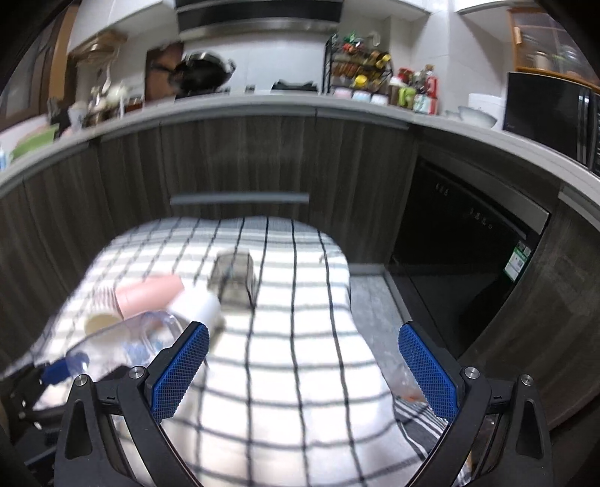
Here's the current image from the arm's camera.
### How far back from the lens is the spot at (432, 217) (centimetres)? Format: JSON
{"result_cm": 70}

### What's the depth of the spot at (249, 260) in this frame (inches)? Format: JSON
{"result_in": 15}

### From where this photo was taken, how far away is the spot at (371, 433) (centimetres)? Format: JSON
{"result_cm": 19}

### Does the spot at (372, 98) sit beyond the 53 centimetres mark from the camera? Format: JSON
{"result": true}

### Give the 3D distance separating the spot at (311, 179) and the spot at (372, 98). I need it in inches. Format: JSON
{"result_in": 22}

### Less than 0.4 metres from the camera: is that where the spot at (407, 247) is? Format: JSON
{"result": false}

